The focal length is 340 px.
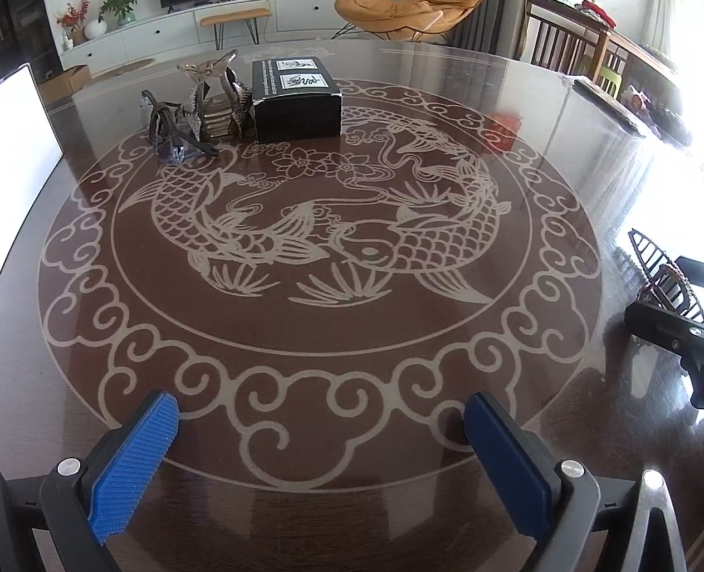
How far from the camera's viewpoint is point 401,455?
0.102 m

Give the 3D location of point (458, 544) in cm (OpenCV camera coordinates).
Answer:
(3.7, 8.3, 8.4)

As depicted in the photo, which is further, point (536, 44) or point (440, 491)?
point (536, 44)

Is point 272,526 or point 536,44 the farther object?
point 536,44

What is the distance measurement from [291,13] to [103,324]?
2.624 metres

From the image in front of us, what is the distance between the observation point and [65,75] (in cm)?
141.3

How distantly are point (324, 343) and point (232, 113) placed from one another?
18.0cm

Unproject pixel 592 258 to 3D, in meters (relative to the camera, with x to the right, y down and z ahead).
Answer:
(0.146, -0.018, 0.168)

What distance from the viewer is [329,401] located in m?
0.112

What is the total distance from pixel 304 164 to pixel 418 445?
0.161m

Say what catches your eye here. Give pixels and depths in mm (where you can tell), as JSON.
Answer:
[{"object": "clip", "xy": [661, 272]}, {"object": "desk", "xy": [538, 93], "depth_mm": 350}, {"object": "black box", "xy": [296, 99], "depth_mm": 186}]

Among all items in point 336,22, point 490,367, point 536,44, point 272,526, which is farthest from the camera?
point 336,22

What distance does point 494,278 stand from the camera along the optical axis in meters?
0.151

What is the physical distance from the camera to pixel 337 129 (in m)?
0.209

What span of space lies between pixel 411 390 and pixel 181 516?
3.56 inches

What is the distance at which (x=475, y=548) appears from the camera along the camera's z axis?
83mm

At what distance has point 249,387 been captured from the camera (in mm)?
112

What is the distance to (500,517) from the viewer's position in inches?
3.51
